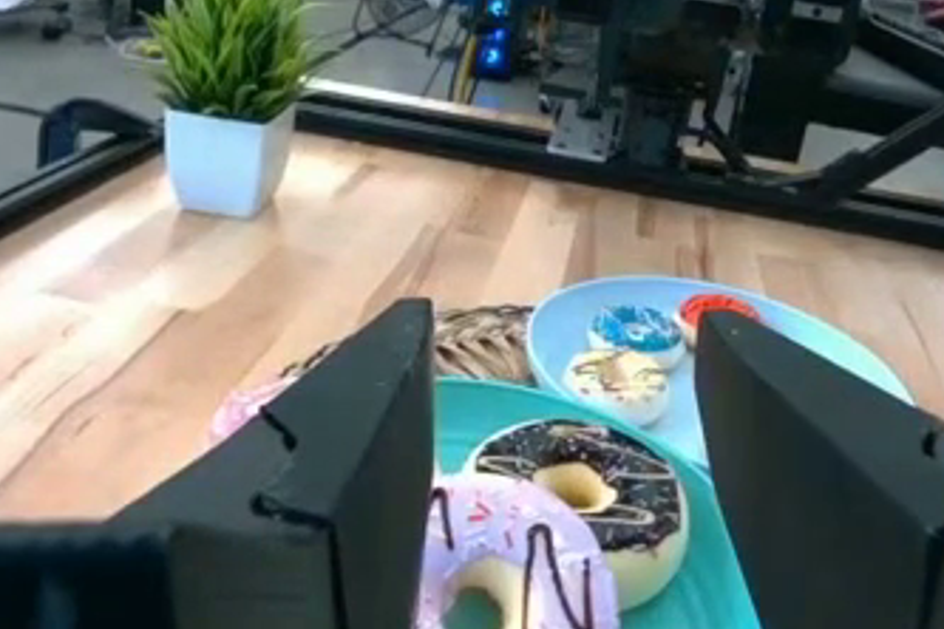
<question>how much further does the gripper need to advance to be level with the big donut @ x=508, y=545
I need it in cm. No need to be exact.</question>
<answer>around 9 cm</answer>
<question>Give the along-axis distance from the fingertip plane to the blue plate @ x=565, y=313. I need it in cm. No need to be exact.</question>
<answer>around 26 cm</answer>
<question>Which way and how far, horizontally and vertically, to line the fingers up with the big donut @ x=508, y=545? I need it in cm. No need to be exact.</question>
<answer>1 cm to the left and 11 cm down</answer>
